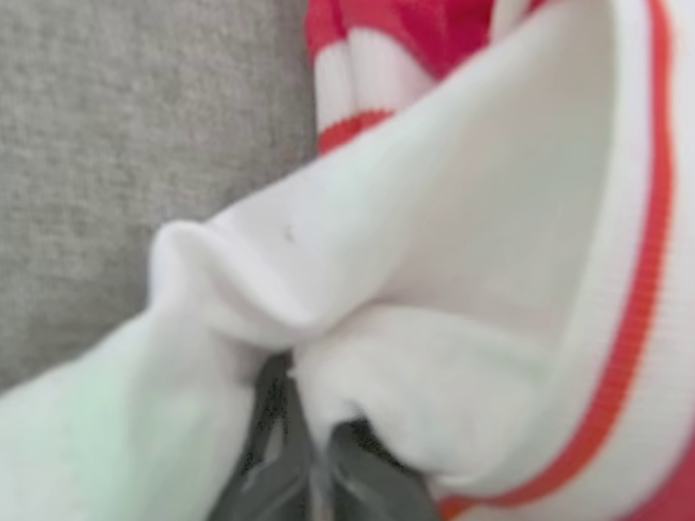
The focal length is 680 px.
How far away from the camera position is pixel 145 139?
78mm

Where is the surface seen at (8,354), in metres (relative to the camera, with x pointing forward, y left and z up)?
(0.065, 0.033, -0.009)

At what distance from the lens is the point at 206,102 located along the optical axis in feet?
0.274

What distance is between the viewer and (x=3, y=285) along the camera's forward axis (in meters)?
0.066

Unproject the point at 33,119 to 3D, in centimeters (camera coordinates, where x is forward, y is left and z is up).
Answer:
(7.1, 3.4, 1.5)

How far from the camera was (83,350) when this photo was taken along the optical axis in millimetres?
70

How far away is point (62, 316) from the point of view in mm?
69

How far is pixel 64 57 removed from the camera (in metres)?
0.075

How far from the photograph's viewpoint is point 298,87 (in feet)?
0.309

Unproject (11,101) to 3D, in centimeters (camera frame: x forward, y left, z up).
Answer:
(7.0, 3.6, 1.7)

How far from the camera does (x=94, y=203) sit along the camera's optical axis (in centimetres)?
7.3

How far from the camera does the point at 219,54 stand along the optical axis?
0.086m
